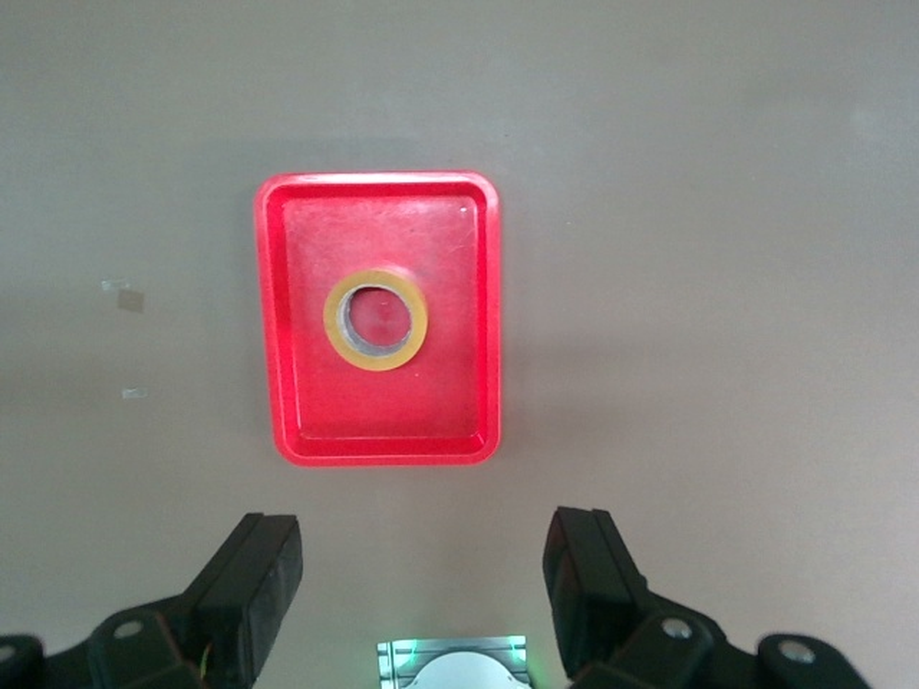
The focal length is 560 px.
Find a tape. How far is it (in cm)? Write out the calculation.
Position in the image: (375, 359)
Edges: (325, 320), (427, 320)
Span in pixels = 427 - 325 = 102 px
Real span ≈ 11.0 cm
Distance = focal length * real span / span in pixels = 560 * 11.0 / 102 = 60.4 cm
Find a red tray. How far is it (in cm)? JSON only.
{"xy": [310, 416], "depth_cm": 67.0}
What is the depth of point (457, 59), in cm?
59.3
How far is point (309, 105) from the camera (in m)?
0.603
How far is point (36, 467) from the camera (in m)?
0.686
